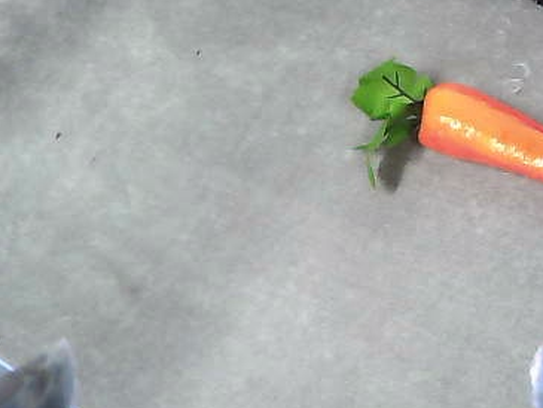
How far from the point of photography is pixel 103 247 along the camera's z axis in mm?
450

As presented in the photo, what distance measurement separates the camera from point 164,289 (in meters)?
0.42

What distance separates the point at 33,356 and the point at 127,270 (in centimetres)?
7.9

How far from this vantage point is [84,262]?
449mm

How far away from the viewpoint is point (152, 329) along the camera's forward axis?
0.41m

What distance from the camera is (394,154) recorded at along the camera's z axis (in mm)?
413

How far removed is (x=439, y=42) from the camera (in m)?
0.44

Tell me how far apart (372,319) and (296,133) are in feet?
0.45

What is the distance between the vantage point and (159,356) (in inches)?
15.86

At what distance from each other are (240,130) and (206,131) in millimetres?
25

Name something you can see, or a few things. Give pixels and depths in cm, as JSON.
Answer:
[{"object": "carrot", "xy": [536, 145], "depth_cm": 35.8}]

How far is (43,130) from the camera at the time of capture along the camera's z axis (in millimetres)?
515

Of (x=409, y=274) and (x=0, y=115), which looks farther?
(x=0, y=115)

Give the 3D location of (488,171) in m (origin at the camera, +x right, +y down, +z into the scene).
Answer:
(0.127, -0.019, 0.389)

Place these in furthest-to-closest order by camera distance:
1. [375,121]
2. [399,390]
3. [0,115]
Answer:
[0,115] → [375,121] → [399,390]

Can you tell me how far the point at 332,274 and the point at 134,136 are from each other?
0.607 feet

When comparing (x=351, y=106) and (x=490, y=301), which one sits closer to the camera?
(x=490, y=301)

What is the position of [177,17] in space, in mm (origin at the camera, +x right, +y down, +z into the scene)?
(-71, -142, 525)
